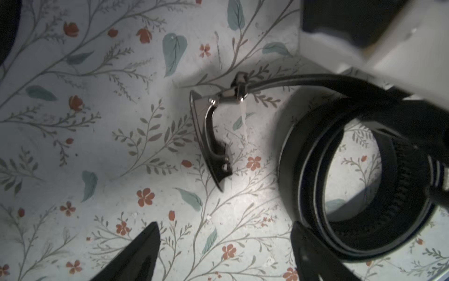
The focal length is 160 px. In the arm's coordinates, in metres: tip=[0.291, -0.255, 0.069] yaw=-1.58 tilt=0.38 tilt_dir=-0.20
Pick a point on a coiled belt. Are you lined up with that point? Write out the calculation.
Coiled belt: pixel (301, 170)
Spot straight below the gripper: (220, 191)
Offset right in the picture ≈ 0.061 m
Offset up in the picture ≈ 0.028 m
Picture right, in the arm's axes = (cos(yaw), sin(yaw)) = (cos(-1.58), sin(-1.58)) = (-0.009, -1.000)
Picture up, in the arm's axes = (-sin(yaw), cos(yaw)) = (1.000, -0.009)
Move = offset right × picture right + offset up × picture up = 0.061 × (-0.009, -1.000) + 0.028 × (1.000, -0.009) = (0.027, -0.061) m
Goal = tip + move = (0.291, -0.255) + (0.027, -0.061) = (0.318, -0.316) m
Distance to move = √(0.027² + (-0.061)²) = 0.067 m
Lined up (within 0.02 m)? 0.067 ≥ 0.02, so no
